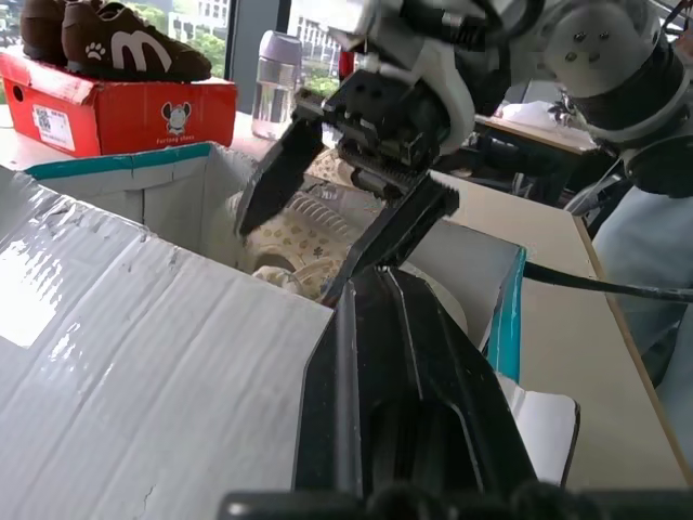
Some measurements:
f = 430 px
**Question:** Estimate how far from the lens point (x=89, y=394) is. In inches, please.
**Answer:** 5.5 in

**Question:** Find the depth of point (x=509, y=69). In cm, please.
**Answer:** 20.7 cm

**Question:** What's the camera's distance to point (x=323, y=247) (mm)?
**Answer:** 245 mm

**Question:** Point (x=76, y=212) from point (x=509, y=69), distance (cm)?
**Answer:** 20.8 cm

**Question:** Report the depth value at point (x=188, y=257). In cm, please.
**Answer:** 15.9 cm

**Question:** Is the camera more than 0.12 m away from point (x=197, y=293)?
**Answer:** Yep

